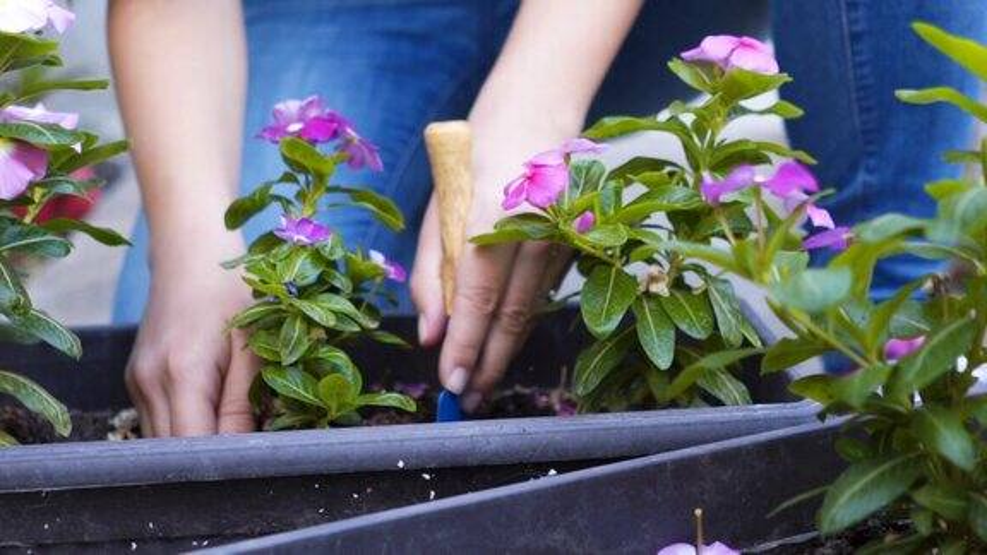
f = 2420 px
Estimate how far from the lens the green leaf located at x=867, y=490 is. No need to be exact. Spell it out.

One hundred nine centimetres.

Estimate how far from the lens the garden trowel is. No need to be exact. Spell it out.

One hundred forty centimetres.

Estimate how far from the lens the pink flower located at x=734, y=53 is. No need to be exact. Spell it out.

One hundred twenty-nine centimetres.

Estimate how far from the lens the surface at x=235, y=381 is. No need to be exact. Spell it out.

One hundred thirty-eight centimetres.

Estimate how far from the lens the surface at x=245, y=389 is. No need to be exact. Spell it out.

One hundred thirty-eight centimetres.

Estimate how far from the lens the surface at x=917, y=119 is. No need to be exact. Spell it out.

One hundred eighty-three centimetres.

